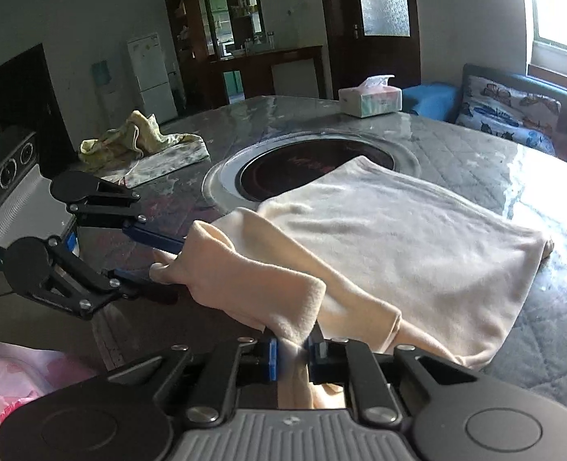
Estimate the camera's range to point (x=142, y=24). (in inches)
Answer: Approximately 136.8 inches
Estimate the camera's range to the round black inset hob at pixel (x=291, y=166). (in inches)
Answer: Approximately 17.9 inches
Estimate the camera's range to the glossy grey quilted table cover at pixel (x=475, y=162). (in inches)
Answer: Approximately 15.5 inches
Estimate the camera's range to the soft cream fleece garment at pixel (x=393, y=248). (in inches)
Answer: Approximately 10.3 inches
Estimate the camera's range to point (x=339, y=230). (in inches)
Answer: Approximately 11.5 inches
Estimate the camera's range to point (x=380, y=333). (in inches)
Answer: Approximately 6.3 inches
